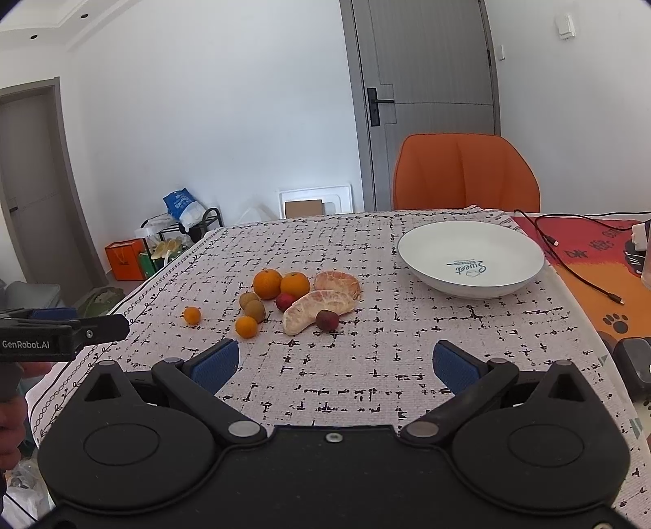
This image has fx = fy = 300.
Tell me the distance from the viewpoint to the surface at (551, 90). About 0.865 m.
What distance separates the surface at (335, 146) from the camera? 1.749 m, roughly.
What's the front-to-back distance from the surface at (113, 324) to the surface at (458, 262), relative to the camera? Roughly 0.246 m farther from the camera.
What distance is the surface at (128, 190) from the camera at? Somewhere near 2.034 m.
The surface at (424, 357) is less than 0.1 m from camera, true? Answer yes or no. No.
